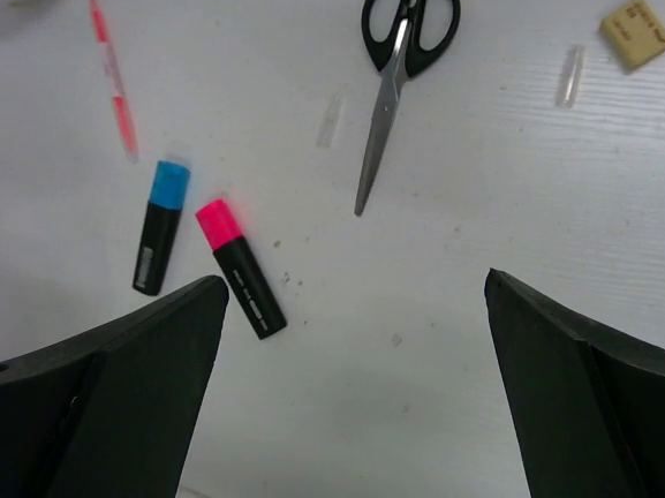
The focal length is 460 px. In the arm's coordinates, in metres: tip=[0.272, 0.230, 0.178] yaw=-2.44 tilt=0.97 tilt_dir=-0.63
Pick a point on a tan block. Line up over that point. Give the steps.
Tan block: at (636, 32)
Going straight down, the gripper lands at: (442, 266)
Error right in the image ≈ 0.112 m
Error up in the image ≈ 0.127 m
Image right, in the arm's axes = (cos(yaw), sin(yaw)) = (cos(-2.44), sin(-2.44)) = (-0.764, -0.645)
Image up, in the arm's axes = (-sin(yaw), cos(yaw)) = (0.645, -0.764)
Move = error right · image right + error up · image up = 0.112 · (-0.764, -0.645) + 0.127 · (0.645, -0.764) = (-0.004, -0.169) m
Goal = tip + move = (0.272, 0.230) + (-0.004, -0.169) = (0.268, 0.061) m
Length of the move = √((-0.004)² + (-0.169)²) = 0.169 m
Lined up before moving (within 0.02 m)? 0.169 ≥ 0.02, so no
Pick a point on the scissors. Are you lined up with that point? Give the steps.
Scissors: at (394, 60)
Going straight down, the gripper lands at: (442, 266)
Error right in the image ≈ -0.025 m
Error up in the image ≈ 0.133 m
Image right, in the arm's axes = (cos(yaw), sin(yaw)) = (cos(-2.44), sin(-2.44)) = (-0.764, -0.645)
Image up, in the arm's axes = (-sin(yaw), cos(yaw)) = (0.645, -0.764)
Move = error right · image right + error up · image up = -0.025 · (-0.764, -0.645) + 0.133 · (0.645, -0.764) = (0.105, -0.085) m
Goal = tip + move = (0.272, 0.230) + (0.105, -0.085) = (0.377, 0.145) m
Length of the move = √(0.105² + (-0.085)²) = 0.135 m
Lined up (within 0.02 m)? 0.135 ≥ 0.02, so no
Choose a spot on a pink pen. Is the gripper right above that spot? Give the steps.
Pink pen: at (113, 76)
Going straight down, the gripper lands at: (442, 266)
Error right in the image ≈ -0.261 m
Error up in the image ≈ 0.154 m
Image right, in the arm's axes = (cos(yaw), sin(yaw)) = (cos(-2.44), sin(-2.44)) = (-0.764, -0.645)
Image up, in the arm's axes = (-sin(yaw), cos(yaw)) = (0.645, -0.764)
Move = error right · image right + error up · image up = -0.261 · (-0.764, -0.645) + 0.154 · (0.645, -0.764) = (0.299, 0.051) m
Goal = tip + move = (0.272, 0.230) + (0.299, 0.051) = (0.571, 0.281) m
Length of the move = √(0.299² + 0.051²) = 0.303 m
Lined up (within 0.02 m)? 0.303 ≥ 0.02, so no
